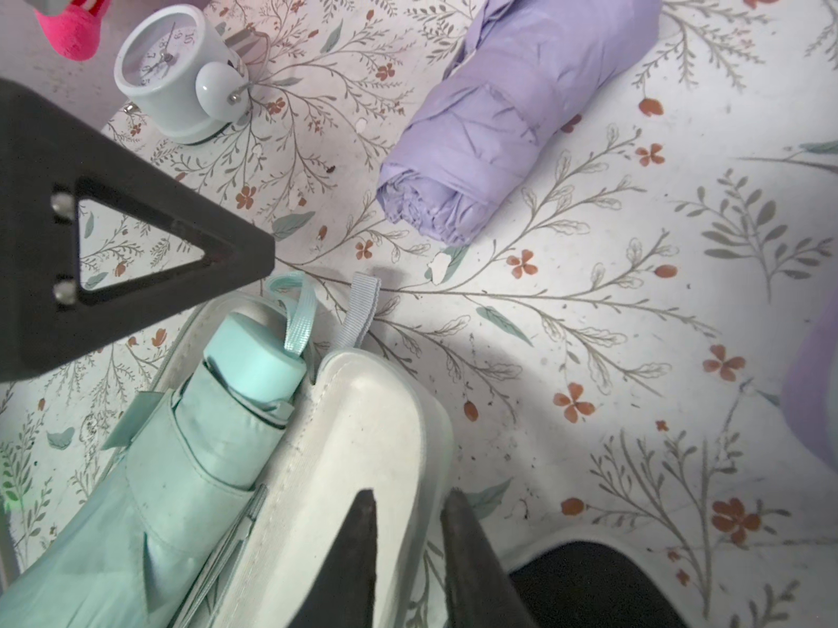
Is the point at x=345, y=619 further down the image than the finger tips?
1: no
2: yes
2: yes
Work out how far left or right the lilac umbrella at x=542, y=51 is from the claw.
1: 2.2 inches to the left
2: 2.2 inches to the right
2: 2.2 inches to the right
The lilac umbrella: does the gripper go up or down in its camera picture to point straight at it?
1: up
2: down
1: up
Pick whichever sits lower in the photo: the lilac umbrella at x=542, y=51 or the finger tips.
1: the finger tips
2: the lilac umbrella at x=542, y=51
1: the finger tips
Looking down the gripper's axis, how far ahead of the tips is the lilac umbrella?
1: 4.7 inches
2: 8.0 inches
1: 4.7 inches
